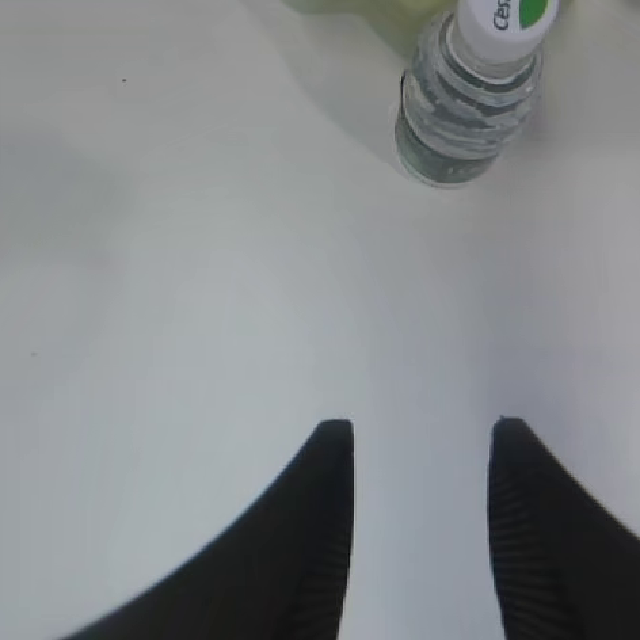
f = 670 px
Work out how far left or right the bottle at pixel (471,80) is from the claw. Right by 2.0 centimetres
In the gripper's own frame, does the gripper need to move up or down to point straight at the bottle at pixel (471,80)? Up
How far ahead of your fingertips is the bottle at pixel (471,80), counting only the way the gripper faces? 17.0 centimetres
